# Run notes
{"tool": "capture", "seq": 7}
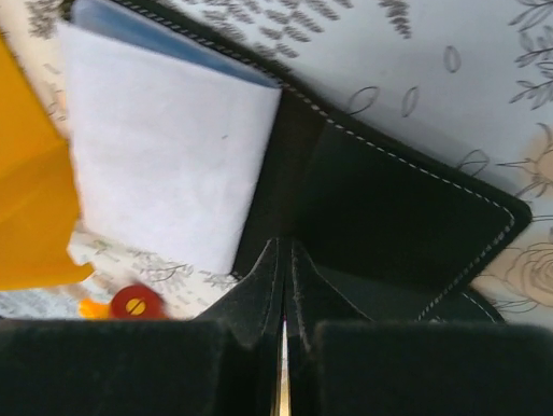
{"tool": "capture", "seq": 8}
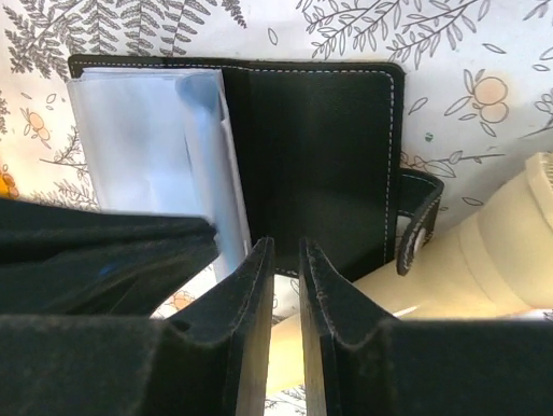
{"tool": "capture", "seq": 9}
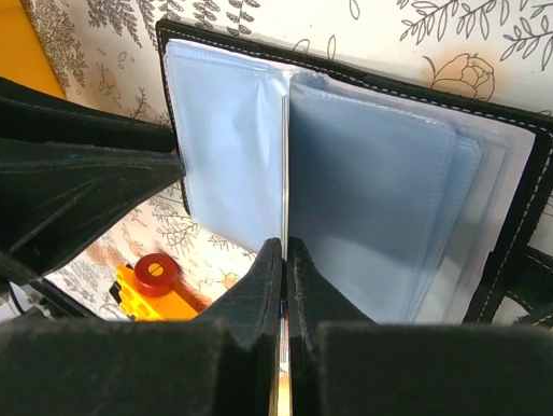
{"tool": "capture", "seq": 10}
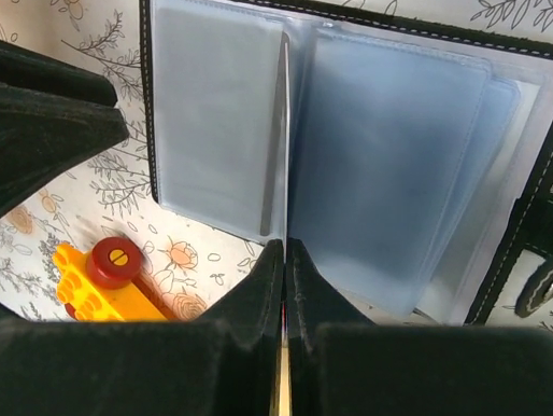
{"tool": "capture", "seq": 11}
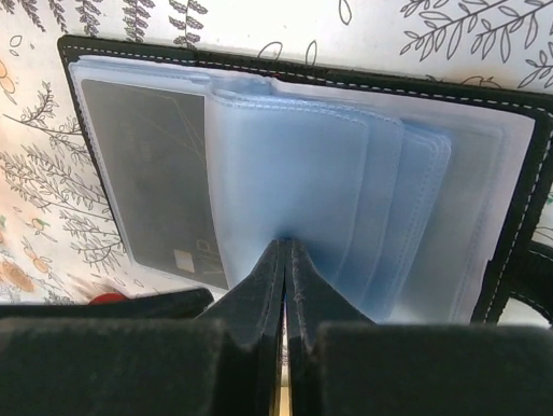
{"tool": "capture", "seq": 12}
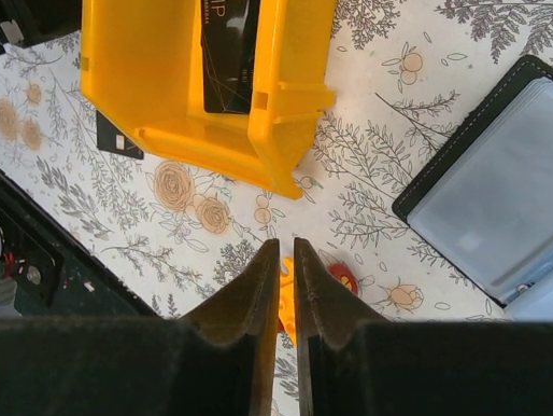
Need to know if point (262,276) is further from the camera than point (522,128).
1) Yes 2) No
2
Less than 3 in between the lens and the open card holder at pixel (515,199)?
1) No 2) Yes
1
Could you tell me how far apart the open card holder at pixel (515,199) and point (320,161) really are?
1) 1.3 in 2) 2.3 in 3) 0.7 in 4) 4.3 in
4
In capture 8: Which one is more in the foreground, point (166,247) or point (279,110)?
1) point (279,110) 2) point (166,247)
2
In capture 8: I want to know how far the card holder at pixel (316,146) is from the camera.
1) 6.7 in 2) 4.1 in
1
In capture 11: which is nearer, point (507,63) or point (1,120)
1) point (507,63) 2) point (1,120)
1
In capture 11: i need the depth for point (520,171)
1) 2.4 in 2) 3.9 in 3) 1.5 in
2
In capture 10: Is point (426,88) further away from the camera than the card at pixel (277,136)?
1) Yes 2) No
2
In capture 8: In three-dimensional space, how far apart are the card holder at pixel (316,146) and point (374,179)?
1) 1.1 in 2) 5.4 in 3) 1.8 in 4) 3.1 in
1
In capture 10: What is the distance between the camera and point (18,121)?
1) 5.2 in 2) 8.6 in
1
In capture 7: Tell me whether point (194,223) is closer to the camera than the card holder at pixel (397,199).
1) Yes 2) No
2
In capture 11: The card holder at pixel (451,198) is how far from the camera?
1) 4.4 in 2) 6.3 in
1
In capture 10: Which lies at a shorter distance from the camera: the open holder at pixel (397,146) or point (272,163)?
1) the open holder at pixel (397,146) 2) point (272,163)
1
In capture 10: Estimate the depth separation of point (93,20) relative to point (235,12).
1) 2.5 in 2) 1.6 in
2
